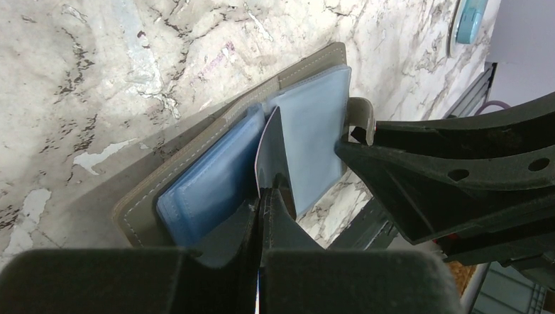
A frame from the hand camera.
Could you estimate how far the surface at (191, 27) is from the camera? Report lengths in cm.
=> 11.6
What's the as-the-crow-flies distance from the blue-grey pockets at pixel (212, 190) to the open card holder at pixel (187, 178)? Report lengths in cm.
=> 1.3
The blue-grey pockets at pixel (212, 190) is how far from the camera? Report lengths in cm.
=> 12.3
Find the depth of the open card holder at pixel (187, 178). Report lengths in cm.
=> 11.4
